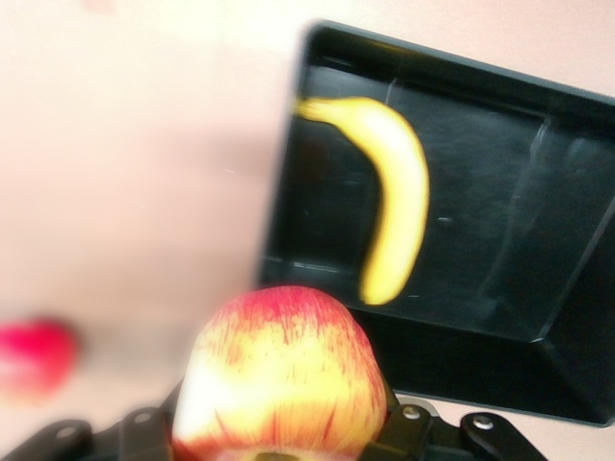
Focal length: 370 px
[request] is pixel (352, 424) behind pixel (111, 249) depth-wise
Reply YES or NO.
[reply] NO
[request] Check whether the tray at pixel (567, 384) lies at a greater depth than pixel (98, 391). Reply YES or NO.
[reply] NO
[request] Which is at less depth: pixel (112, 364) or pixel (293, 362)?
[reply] pixel (293, 362)
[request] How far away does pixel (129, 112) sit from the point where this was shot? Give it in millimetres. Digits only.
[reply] 312
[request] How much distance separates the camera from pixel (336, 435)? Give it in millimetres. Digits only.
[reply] 96
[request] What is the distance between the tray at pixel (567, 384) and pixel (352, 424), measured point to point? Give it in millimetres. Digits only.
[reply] 349
